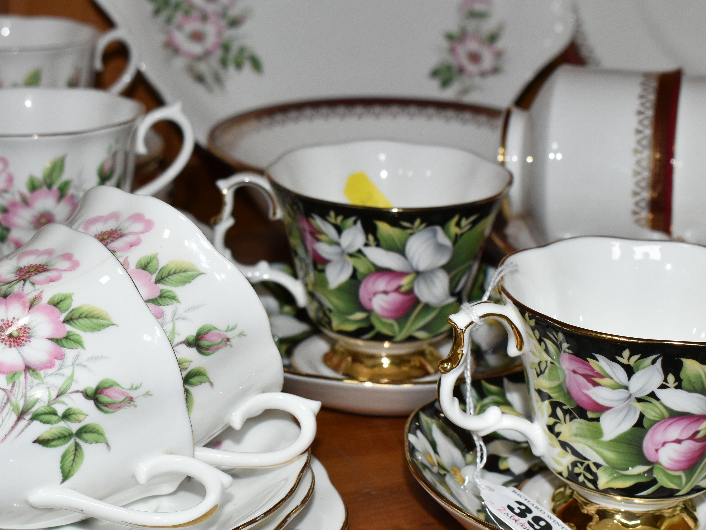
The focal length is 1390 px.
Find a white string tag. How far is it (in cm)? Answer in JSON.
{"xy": [532, 520], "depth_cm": 43.6}
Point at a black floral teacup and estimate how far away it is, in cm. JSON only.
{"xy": [634, 369], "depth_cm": 39.9}
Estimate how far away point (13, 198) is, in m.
0.529
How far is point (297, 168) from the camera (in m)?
0.546
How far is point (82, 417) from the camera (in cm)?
38.4
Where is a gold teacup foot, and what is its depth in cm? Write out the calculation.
Pixel: (624, 520)
Edge pixels: (553, 511), (694, 529)
Apparent span = √((694 − 553)² + (529 − 511)²) = 142 px
Real span ≈ 4.5 cm
Depth = focal length × real span ÷ apparent span = 1390 × 4.5 ÷ 142 = 44.0 cm
